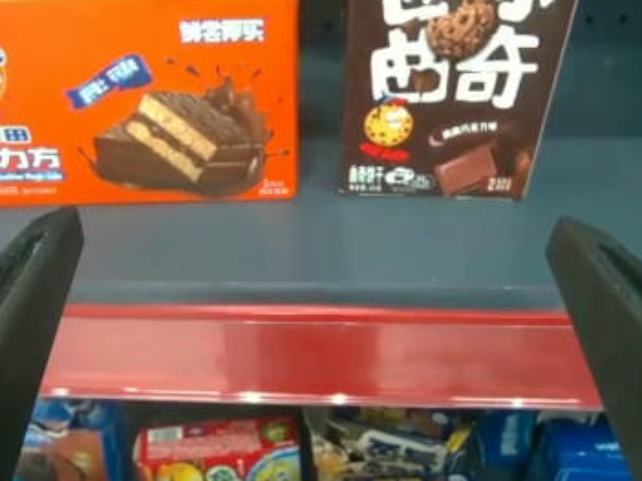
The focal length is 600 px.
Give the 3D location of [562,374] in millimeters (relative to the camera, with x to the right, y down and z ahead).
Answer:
(101, 57, 258)

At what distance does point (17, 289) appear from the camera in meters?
0.09

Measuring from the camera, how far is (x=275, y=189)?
1.064 feet

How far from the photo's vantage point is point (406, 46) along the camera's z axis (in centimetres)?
28.7

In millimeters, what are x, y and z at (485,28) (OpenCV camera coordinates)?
(73, -95, 280)

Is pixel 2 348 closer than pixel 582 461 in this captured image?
Yes

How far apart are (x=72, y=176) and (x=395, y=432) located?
1.132ft

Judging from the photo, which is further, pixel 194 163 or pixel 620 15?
pixel 620 15

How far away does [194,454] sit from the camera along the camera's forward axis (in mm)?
563

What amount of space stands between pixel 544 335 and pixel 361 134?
0.431 feet

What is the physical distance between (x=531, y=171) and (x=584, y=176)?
4.7 centimetres

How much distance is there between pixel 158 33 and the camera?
28.0 cm

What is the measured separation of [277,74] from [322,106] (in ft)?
0.38

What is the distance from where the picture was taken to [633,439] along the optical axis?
4.13 inches

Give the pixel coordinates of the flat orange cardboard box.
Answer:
(94, 86)

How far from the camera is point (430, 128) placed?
0.31m

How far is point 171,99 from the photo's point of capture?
299mm

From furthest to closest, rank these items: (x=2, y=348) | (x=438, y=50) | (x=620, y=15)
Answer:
(x=620, y=15) > (x=438, y=50) > (x=2, y=348)

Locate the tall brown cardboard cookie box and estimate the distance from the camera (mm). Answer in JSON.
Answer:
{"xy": [460, 57], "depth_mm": 289}
